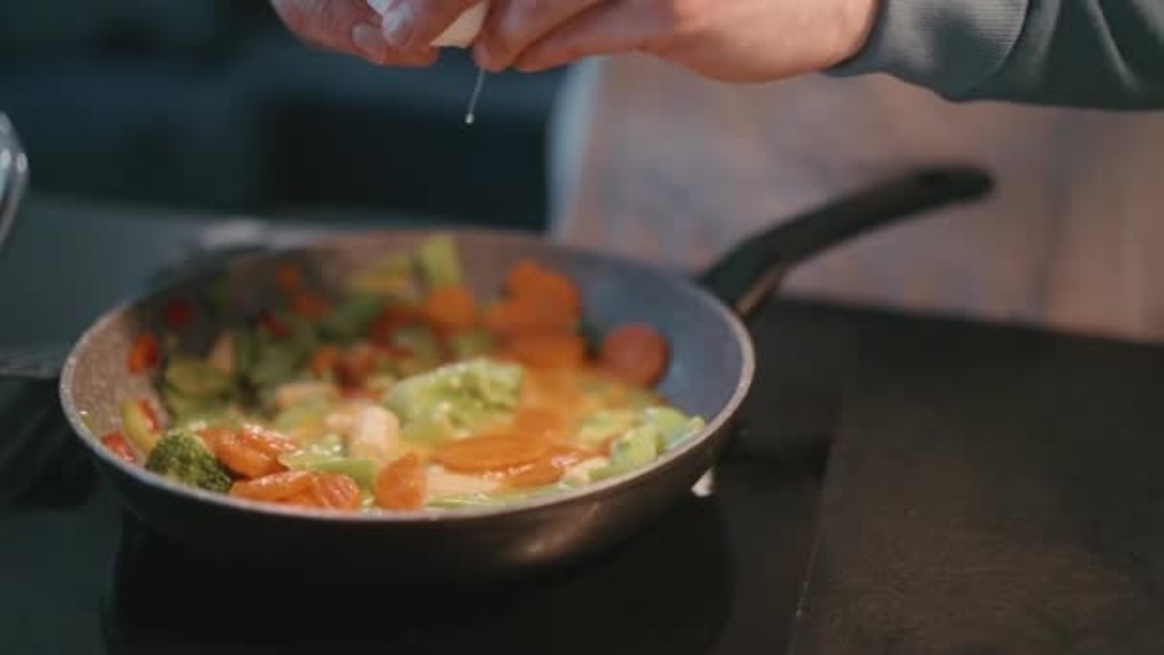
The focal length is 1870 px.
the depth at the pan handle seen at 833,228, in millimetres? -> About 841 mm
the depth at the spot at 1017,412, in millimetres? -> About 802 mm
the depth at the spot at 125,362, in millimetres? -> About 774 mm
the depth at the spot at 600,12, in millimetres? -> About 678 mm
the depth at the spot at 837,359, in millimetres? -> About 859 mm
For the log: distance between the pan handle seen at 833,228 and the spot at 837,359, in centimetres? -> About 6.2 cm
